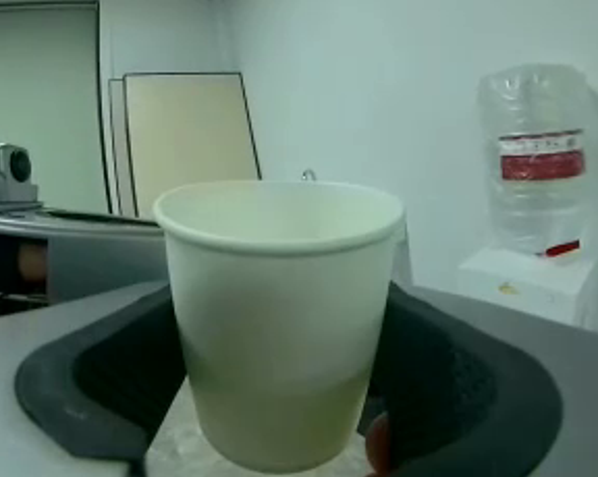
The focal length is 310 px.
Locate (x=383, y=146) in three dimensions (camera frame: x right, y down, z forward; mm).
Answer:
(352, -364, 1237)

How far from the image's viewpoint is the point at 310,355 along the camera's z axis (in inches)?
3.59

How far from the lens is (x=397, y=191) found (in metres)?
1.253

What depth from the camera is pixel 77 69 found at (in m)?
1.832

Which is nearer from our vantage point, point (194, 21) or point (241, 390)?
point (241, 390)

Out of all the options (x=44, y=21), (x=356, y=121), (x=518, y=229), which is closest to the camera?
(x=518, y=229)

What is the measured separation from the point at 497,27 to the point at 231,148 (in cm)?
182.2

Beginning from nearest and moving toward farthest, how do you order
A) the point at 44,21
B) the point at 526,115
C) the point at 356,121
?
the point at 526,115 < the point at 356,121 < the point at 44,21

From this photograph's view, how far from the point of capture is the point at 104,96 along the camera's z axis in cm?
184.4

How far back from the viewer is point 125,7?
69.01 inches

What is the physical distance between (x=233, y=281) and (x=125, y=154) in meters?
2.236

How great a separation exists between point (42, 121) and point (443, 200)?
2.605 metres

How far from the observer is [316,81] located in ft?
4.726

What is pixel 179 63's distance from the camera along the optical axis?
6.655 ft

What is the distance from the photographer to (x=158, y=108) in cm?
189.5

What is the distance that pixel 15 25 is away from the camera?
1.507 metres

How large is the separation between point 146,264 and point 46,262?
0.041 meters

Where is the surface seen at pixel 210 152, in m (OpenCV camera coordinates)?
(-0.622, -0.581, 2.090)

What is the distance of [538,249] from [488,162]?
0.761ft

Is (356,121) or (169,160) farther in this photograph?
(169,160)

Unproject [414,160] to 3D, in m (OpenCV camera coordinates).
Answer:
(0.441, -0.275, 1.137)

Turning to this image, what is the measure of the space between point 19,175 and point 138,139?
6.627ft
